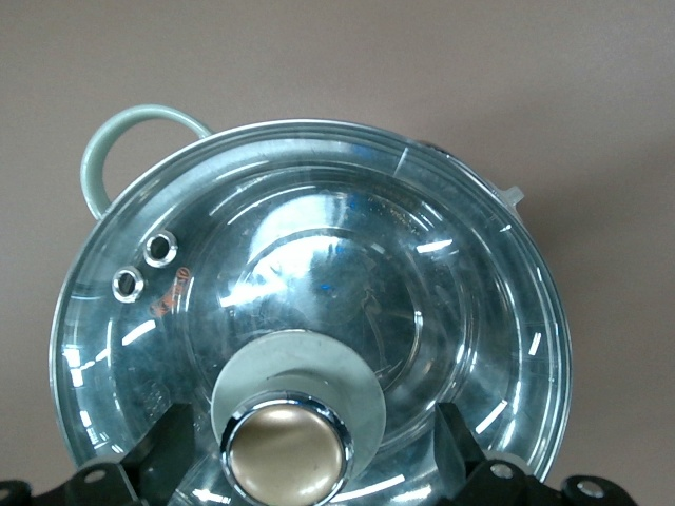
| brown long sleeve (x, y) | No brown long sleeve visible. |
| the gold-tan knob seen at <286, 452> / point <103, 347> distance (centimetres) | 12 |
